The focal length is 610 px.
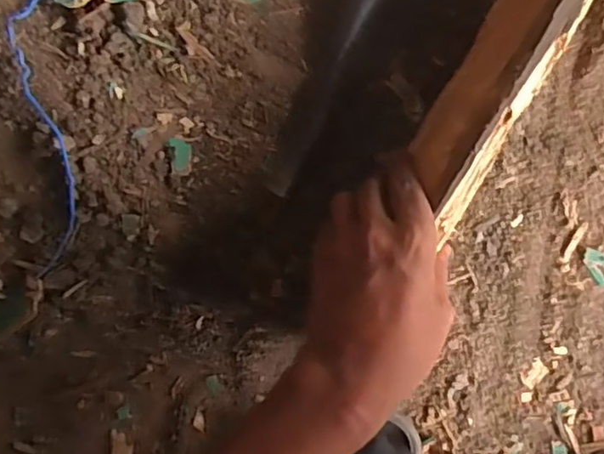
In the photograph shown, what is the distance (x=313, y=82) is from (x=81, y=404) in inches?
11.32

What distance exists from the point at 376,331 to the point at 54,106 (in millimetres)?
254

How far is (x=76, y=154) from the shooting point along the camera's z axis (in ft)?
1.306

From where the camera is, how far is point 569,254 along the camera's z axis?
0.443 meters

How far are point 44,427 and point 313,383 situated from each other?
0.260 m

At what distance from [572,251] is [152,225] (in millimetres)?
300

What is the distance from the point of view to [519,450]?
1.537 feet

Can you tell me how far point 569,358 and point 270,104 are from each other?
28.8cm

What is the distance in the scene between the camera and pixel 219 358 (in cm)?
45.4

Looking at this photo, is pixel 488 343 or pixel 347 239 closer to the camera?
pixel 347 239

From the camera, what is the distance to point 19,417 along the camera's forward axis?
1.494 ft

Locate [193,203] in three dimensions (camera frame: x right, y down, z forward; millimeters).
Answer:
(-76, -17, 428)

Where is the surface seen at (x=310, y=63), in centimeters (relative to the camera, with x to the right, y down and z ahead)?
(0.6, -11.3, 41.7)

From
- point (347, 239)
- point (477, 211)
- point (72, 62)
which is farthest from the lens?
point (477, 211)

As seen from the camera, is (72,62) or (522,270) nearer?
(72,62)

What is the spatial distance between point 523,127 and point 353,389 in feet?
0.773

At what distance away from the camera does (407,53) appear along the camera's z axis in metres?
0.414

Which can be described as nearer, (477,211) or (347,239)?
(347,239)

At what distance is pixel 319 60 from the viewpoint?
41.4 cm

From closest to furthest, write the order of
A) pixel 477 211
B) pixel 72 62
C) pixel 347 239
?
pixel 347 239
pixel 72 62
pixel 477 211

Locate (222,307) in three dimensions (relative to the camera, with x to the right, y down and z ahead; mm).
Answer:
(-59, 59, 450)

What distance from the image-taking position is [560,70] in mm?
425

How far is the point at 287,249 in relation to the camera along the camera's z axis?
0.451 metres
